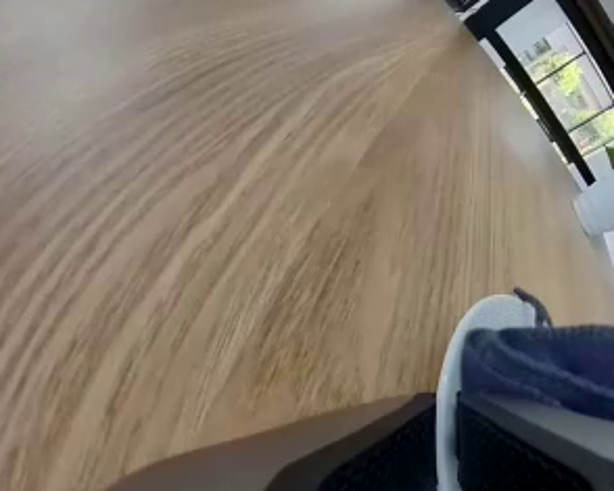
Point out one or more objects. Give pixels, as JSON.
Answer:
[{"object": "dark blue cloth", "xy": [562, 368]}, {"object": "wooden table", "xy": [115, 134]}]

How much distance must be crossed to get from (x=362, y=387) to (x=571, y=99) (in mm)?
6392

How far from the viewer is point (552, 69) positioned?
388.8cm

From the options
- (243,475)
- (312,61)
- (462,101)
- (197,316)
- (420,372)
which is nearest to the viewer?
(243,475)

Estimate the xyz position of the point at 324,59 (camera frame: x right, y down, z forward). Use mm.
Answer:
(3, -99, 161)

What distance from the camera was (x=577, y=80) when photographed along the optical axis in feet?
12.212

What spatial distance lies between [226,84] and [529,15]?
636.6 cm

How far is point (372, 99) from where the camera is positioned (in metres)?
0.170

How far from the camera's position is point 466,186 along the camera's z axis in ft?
0.621

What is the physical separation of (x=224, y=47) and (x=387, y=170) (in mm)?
90

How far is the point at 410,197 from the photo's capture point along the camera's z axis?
0.493 ft

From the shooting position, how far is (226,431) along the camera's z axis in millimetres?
75

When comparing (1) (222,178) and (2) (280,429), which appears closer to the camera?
(2) (280,429)

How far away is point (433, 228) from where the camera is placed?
0.150m

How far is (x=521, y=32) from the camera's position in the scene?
154.68 inches

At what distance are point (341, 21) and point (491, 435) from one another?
238 mm

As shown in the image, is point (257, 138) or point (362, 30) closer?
point (257, 138)

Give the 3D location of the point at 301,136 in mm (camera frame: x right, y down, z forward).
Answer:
(-4, -43, 129)
